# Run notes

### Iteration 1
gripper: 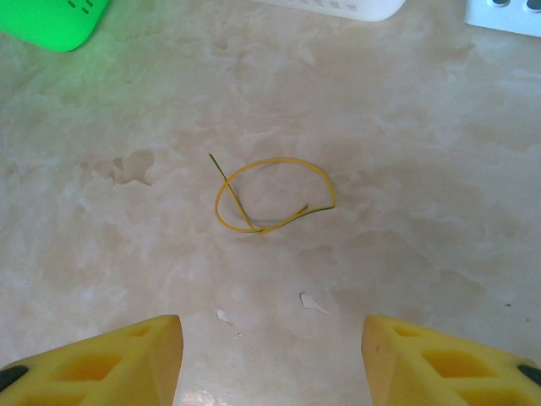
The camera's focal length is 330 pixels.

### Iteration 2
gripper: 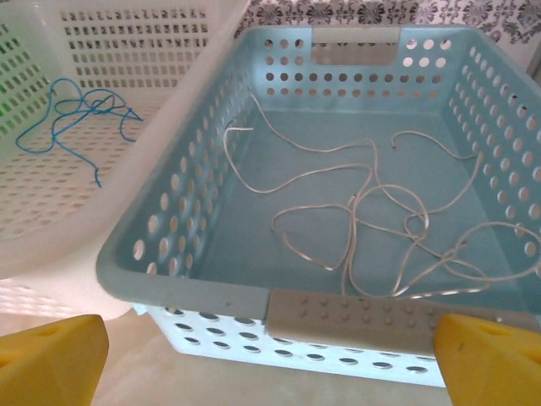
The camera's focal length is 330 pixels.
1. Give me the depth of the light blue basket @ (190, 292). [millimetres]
108 millimeters.
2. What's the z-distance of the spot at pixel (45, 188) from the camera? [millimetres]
273 millimeters.
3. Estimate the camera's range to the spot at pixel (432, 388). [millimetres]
158 millimeters.
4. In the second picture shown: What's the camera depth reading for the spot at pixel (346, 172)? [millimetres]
271 millimeters.
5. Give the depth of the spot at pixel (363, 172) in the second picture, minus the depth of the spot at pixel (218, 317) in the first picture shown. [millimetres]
79 millimeters.
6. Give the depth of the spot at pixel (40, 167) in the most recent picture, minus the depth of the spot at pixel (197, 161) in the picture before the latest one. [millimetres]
73 millimeters.
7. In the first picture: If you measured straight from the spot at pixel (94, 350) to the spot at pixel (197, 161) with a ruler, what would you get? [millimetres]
163 millimeters.
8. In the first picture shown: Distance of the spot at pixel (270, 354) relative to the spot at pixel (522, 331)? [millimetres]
114 millimeters.
